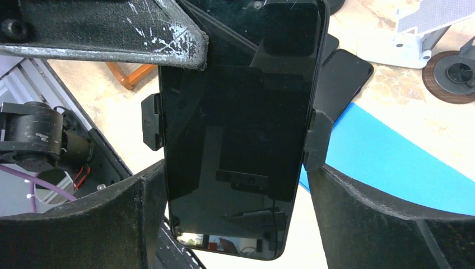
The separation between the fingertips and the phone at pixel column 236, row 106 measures 5.0 centimeters.
